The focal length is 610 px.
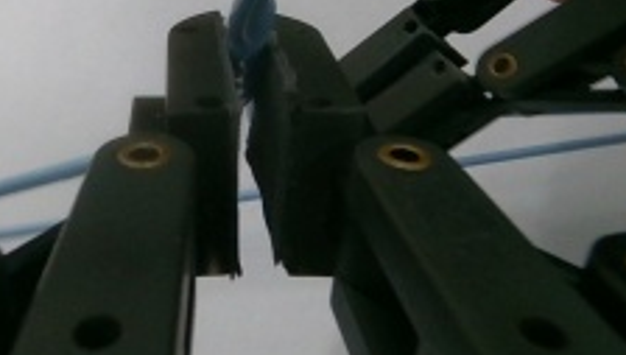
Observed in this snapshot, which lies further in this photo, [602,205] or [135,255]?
[602,205]

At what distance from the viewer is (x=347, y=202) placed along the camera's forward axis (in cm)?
7.9

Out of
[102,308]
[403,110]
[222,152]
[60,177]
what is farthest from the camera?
[60,177]

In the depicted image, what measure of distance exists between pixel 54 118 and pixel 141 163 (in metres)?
0.214

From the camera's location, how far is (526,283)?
6.0 centimetres

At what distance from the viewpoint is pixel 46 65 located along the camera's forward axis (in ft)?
0.917

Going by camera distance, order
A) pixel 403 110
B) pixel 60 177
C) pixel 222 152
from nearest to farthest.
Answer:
pixel 222 152 → pixel 403 110 → pixel 60 177

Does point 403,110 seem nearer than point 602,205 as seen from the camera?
Yes

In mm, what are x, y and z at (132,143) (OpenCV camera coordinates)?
(-24, -4, 78)

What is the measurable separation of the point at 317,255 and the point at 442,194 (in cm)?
2.5

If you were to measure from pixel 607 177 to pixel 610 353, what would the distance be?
0.260 meters

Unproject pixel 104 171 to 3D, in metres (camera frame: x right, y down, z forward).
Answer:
(-0.025, -0.001, 0.071)

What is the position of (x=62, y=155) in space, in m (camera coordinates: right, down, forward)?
(-0.110, -0.009, 0.254)

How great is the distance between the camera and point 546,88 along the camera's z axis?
4.97 inches

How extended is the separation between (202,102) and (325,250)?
28mm

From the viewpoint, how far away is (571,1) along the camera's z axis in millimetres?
124

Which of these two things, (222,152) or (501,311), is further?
(222,152)

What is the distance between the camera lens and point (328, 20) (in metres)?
0.322

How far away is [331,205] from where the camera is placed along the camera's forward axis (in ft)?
0.285

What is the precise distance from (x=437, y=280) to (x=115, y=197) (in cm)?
3.5

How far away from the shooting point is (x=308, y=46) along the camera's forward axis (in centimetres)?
10.4

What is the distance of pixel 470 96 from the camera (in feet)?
0.432

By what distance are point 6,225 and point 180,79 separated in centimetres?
17.7
